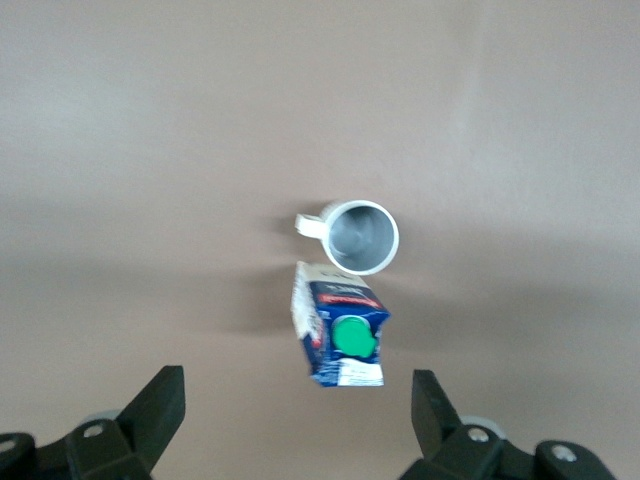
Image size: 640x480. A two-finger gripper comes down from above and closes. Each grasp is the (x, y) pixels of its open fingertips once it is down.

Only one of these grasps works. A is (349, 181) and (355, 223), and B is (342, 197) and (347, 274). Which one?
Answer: A

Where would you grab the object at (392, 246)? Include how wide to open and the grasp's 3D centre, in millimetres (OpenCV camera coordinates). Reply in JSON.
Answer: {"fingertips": [[321, 205], [340, 222]], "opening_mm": 30, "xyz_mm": [9, -35, 447]}

